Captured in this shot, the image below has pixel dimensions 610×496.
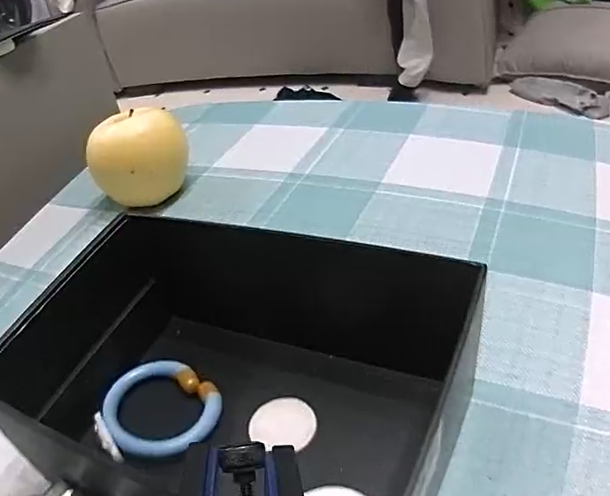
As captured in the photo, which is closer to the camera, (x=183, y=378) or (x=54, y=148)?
(x=183, y=378)

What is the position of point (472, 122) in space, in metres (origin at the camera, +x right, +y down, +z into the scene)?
(0.141, -0.107, 0.434)

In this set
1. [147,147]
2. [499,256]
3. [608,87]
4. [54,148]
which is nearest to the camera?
[499,256]

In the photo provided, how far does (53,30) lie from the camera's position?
1.549 feet

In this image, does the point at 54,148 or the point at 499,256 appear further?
the point at 54,148

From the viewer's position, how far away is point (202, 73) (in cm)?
155.2

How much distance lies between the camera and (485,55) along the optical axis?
1240mm

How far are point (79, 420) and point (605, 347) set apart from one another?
0.856 ft

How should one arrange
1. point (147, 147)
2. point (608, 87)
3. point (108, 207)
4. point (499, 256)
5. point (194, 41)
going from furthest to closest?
1. point (194, 41)
2. point (608, 87)
3. point (108, 207)
4. point (147, 147)
5. point (499, 256)

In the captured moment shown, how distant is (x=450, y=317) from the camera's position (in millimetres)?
208

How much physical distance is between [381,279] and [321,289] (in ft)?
0.10

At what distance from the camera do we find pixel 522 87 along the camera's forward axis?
4.146 feet

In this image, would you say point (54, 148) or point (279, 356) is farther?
point (54, 148)

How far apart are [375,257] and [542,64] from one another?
4.141 ft

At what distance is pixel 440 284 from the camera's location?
200mm

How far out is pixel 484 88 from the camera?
131.2 centimetres

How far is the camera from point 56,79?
0.49 metres

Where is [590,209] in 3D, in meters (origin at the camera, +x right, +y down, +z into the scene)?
(0.188, -0.030, 0.322)

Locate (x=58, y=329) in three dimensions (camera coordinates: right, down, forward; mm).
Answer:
(-110, 35, 224)

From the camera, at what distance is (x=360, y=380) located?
24.3 centimetres

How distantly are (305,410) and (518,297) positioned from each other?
0.423 ft

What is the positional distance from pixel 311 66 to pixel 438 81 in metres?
0.34

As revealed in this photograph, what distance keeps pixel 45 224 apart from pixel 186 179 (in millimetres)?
125
